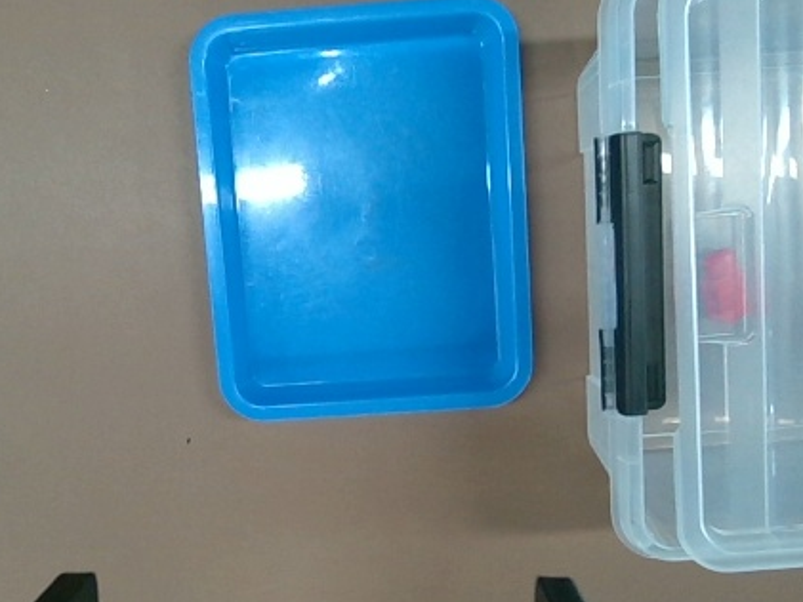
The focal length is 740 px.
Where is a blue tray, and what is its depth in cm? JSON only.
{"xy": [363, 176], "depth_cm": 62.9}
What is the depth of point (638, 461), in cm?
48.8
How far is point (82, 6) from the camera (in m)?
0.62
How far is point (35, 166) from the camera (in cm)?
63.5
